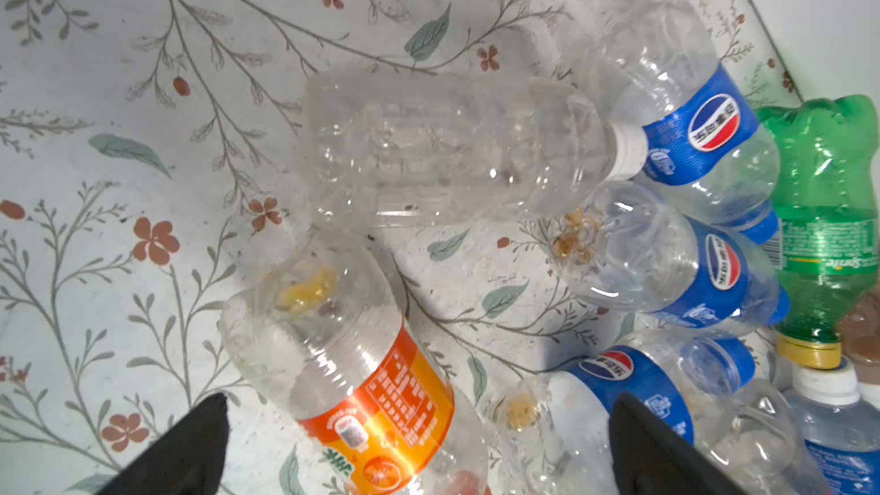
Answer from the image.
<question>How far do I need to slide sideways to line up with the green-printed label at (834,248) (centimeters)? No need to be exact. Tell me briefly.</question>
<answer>That's 25 centimeters right.</answer>
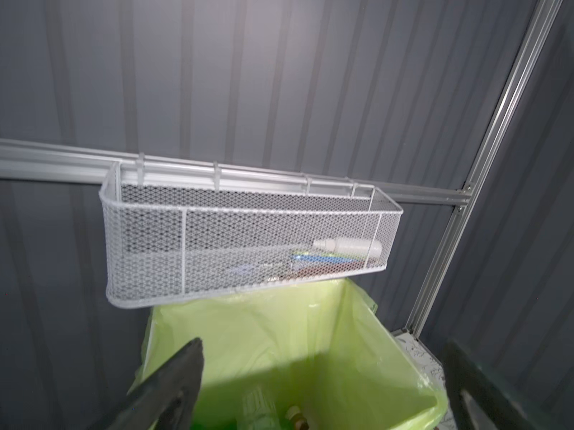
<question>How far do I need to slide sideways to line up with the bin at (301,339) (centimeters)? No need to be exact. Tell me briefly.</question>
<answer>That's 3 centimeters left.</answer>
